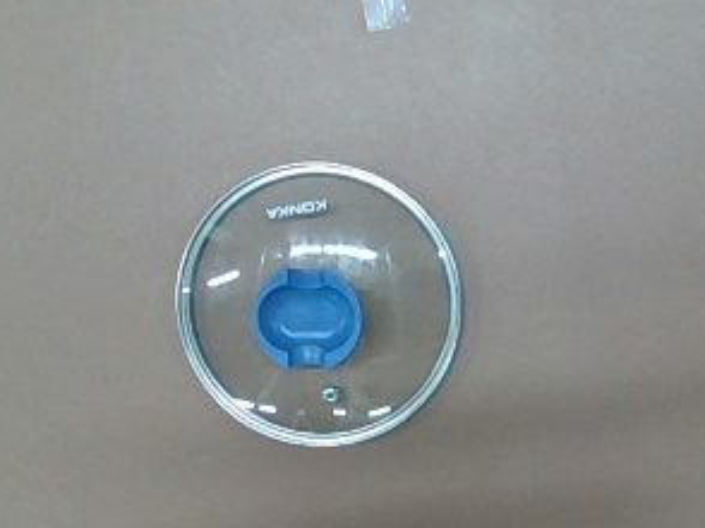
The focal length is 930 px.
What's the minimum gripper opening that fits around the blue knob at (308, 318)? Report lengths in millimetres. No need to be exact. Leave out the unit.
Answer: 59
